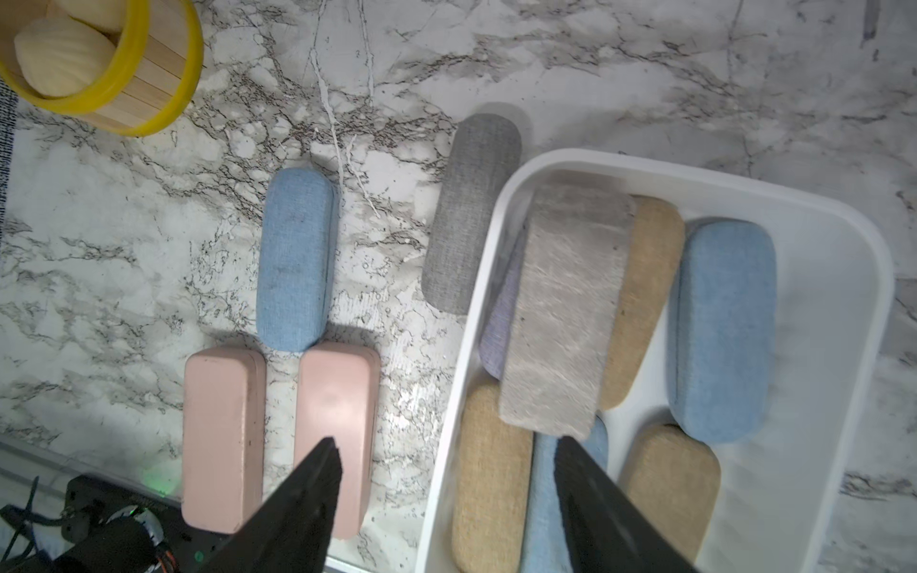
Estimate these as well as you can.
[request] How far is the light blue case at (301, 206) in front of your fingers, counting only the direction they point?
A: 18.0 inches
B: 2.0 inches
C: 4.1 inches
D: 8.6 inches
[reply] D: 8.6 inches
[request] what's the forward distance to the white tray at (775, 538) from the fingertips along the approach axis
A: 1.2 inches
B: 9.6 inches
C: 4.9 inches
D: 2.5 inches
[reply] D: 2.5 inches
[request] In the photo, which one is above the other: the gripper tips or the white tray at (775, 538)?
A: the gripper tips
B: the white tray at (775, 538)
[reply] A: the gripper tips
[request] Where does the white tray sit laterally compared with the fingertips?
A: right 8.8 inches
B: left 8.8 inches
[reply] A: right 8.8 inches
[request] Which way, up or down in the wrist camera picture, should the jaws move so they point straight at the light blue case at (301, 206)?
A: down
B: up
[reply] B: up
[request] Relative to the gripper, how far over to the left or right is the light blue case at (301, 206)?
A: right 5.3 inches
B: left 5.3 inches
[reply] B: left 5.3 inches
